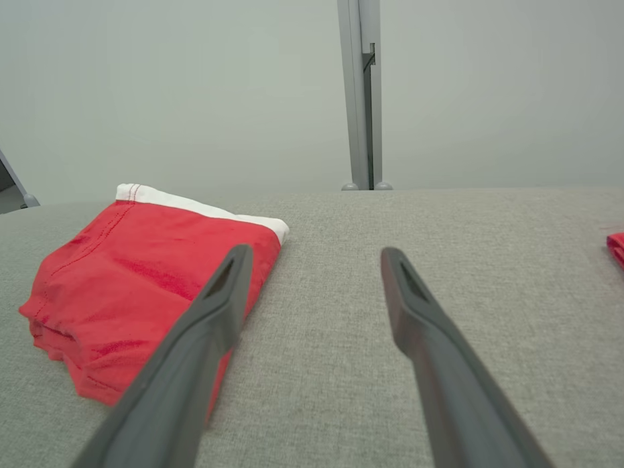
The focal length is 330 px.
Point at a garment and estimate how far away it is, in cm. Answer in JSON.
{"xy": [120, 280], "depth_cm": 20.2}
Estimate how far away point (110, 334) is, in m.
0.171
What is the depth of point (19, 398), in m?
0.195
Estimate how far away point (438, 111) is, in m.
0.589
